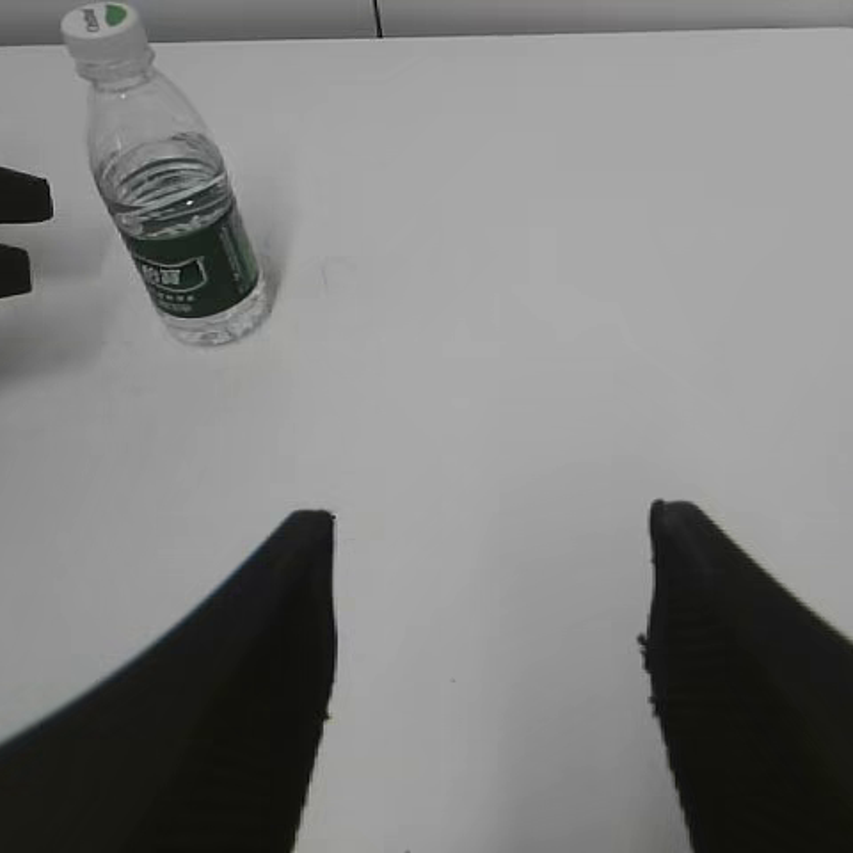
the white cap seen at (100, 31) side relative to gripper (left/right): left
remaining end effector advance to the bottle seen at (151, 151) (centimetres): 27.0
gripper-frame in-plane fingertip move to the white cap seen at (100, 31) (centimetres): 14.2 left and 6.1 up
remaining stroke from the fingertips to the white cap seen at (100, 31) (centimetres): 25.9
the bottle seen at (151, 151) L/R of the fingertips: left
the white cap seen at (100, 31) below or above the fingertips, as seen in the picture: above
